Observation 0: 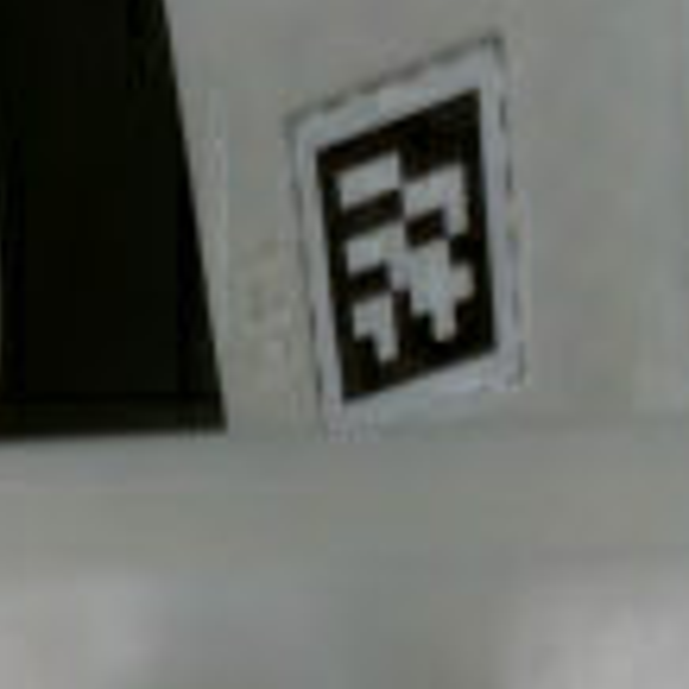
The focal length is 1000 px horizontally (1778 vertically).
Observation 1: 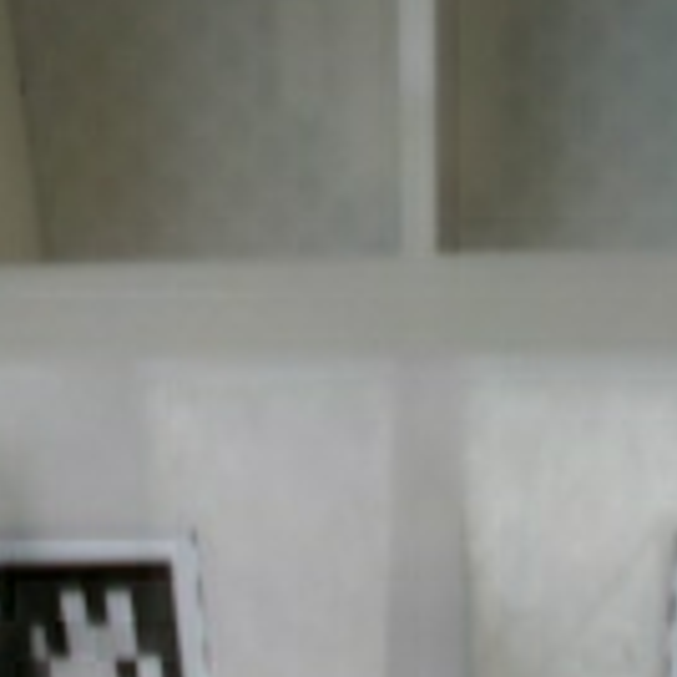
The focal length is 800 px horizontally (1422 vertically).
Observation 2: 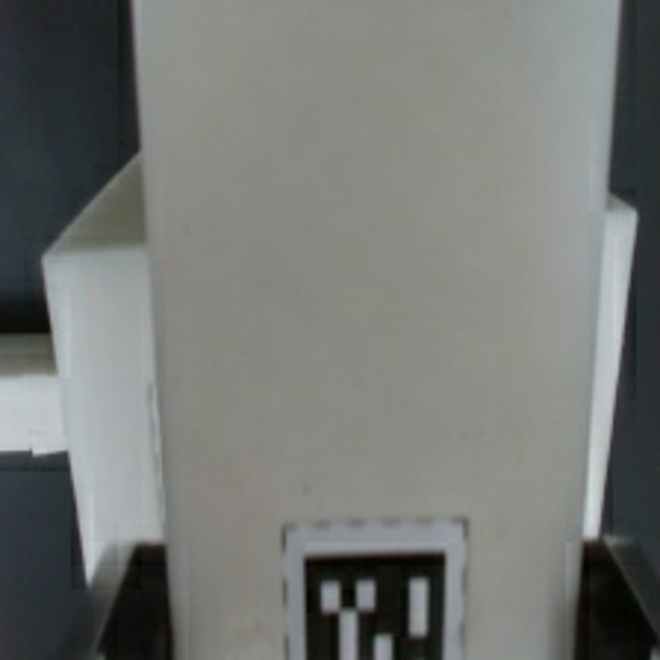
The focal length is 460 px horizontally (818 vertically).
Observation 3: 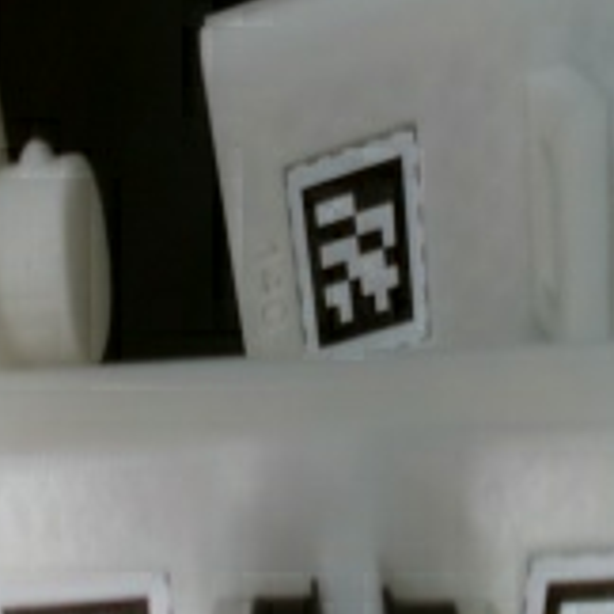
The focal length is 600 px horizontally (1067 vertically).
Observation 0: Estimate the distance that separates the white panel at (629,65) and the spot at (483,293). 22 millimeters
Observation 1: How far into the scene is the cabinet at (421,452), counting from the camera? 77 millimeters
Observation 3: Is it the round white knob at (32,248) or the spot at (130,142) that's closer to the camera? The round white knob at (32,248)
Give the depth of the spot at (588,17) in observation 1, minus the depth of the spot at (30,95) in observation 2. -87 millimeters
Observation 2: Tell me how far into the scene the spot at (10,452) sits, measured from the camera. 238 millimeters
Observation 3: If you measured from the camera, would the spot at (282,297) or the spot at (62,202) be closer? The spot at (62,202)
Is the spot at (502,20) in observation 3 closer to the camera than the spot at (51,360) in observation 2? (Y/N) Y
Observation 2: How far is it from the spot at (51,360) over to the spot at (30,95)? 69 millimeters
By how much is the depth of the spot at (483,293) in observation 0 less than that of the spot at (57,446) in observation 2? 106 millimeters
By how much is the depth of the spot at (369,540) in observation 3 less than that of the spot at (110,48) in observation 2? 133 millimeters
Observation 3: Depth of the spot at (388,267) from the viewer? 120 millimeters
